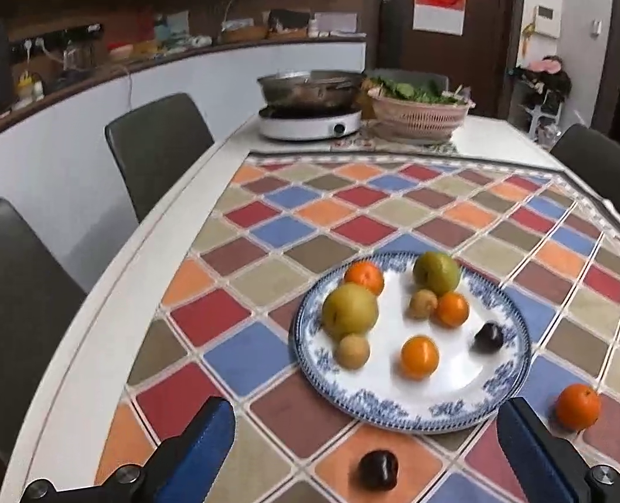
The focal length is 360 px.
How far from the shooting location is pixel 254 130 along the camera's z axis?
93.1 centimetres

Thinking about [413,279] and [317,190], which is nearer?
[413,279]

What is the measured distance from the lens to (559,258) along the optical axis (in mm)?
403

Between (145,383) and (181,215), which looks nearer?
(145,383)

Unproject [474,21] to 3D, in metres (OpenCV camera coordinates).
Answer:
(0.983, -1.575, 1.845)

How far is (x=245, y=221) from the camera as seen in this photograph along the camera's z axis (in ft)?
1.675

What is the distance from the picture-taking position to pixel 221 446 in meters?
0.098

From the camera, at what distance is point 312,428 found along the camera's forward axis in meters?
0.244

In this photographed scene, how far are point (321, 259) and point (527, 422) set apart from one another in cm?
35.0

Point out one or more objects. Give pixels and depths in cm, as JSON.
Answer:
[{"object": "blue-and-white plate", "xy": [463, 408], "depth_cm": 23.3}, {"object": "steel pot", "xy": [310, 96], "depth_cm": 74.1}, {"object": "dark plum", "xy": [489, 336], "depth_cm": 27.8}, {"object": "loose orange", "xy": [578, 406], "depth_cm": 19.9}]

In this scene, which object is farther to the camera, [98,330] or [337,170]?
[337,170]

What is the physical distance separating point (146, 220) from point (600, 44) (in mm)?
2177

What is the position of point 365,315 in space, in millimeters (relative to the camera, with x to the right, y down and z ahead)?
(46, 53, 294)

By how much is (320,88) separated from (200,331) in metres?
0.582

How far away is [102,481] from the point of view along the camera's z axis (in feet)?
0.675

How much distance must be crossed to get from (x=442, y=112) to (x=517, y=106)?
1.711 metres

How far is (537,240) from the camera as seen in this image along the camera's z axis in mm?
439

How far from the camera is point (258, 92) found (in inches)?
73.05
